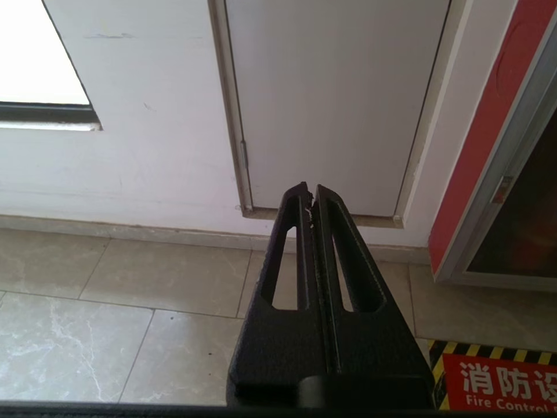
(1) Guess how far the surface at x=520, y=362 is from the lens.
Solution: 45.1 inches.
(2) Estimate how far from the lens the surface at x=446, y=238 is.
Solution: 43.5 inches.
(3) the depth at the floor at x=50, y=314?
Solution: 52.6 inches.
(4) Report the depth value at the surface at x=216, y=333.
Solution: 49.7 inches.
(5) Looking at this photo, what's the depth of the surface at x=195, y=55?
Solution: 37.5 inches.
